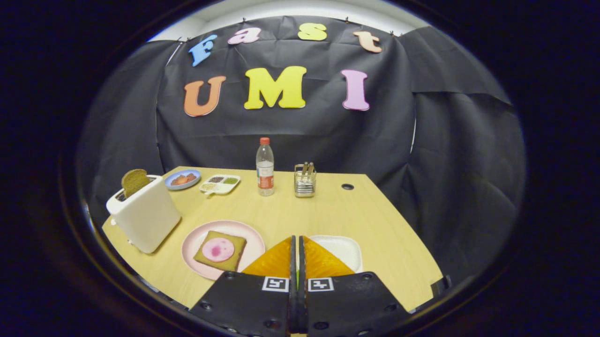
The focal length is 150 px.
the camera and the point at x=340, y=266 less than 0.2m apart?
Yes.
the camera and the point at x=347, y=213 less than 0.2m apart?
No.
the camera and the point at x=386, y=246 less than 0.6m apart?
Yes.
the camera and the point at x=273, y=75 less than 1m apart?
Yes.
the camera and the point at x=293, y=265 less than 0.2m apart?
Yes.
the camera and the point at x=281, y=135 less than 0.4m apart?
No.
